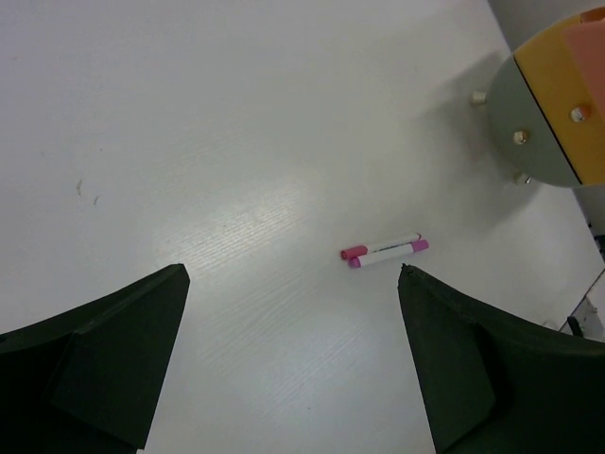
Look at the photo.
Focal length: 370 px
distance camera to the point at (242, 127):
0.40m
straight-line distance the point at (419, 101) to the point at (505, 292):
0.31m
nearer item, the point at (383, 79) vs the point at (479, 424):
The point at (479, 424)
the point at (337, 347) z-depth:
0.41m
